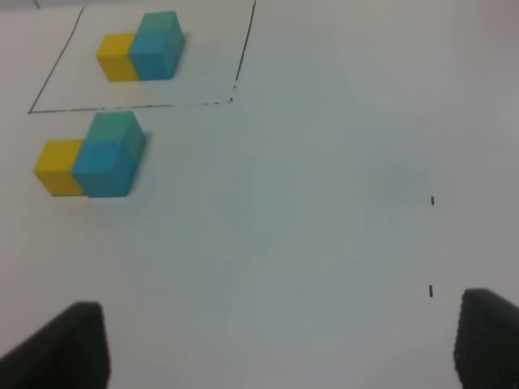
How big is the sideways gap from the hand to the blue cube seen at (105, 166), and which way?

Left 13.9 centimeters.

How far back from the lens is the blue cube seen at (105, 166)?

About 46.6 centimeters.

